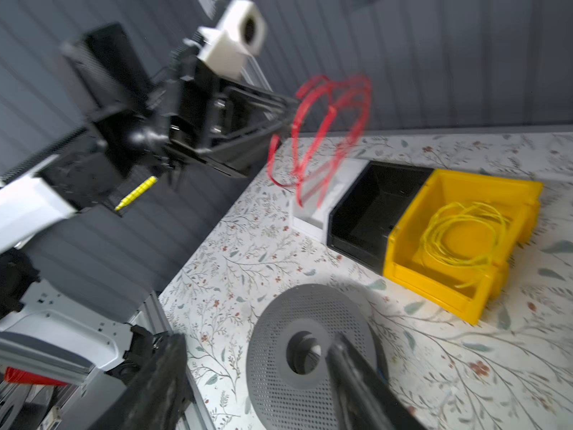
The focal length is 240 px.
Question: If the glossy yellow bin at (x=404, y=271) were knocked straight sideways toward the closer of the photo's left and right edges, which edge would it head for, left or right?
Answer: Right.

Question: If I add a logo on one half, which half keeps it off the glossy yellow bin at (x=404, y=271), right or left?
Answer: Left.

